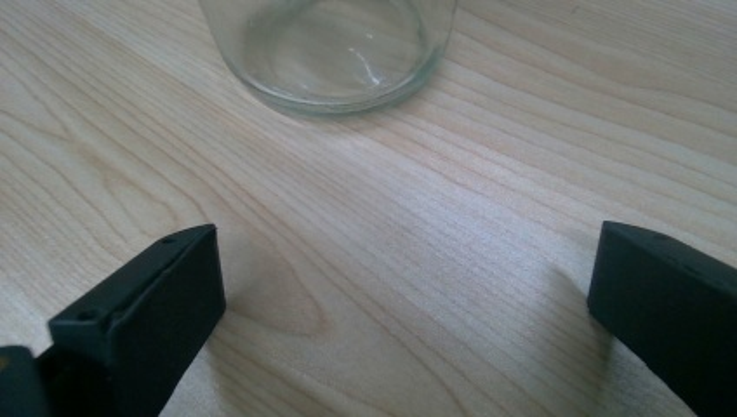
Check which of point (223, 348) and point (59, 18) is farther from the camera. point (59, 18)
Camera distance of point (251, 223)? about 10.9 cm
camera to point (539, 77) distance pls about 13.3 cm
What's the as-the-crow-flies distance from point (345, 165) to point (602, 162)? about 8.0 cm
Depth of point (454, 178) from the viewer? about 11.4 cm
